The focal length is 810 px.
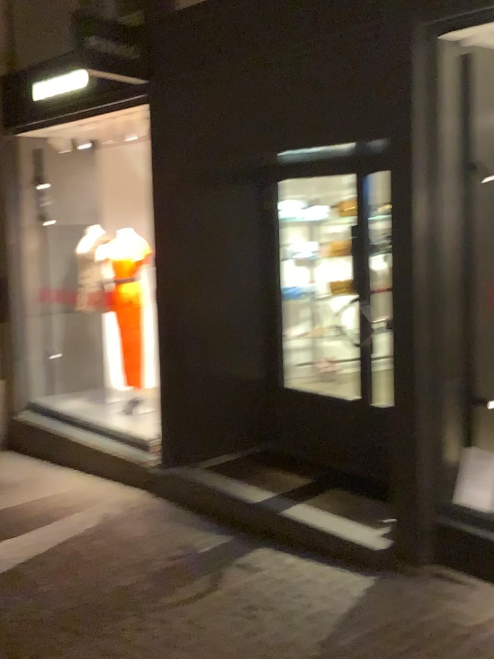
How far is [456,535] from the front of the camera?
14.2 feet

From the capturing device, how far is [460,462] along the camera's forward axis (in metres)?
4.34

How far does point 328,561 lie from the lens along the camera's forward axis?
4478mm

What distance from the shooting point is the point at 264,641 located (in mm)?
3680

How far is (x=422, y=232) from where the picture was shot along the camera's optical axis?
413cm

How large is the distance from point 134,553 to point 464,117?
10.1 feet

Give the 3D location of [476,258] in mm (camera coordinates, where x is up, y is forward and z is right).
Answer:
(389, 4404, 1250)

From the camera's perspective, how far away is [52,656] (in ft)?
12.2

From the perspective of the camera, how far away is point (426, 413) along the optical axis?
14.0ft

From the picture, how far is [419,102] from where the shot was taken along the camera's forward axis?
162 inches

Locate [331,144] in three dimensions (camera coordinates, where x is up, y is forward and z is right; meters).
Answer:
(1.10, 4.75, 0.51)

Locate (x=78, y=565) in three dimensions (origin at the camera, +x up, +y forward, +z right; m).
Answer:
(-1.34, 4.70, -0.96)

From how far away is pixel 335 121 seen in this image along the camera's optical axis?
184 inches
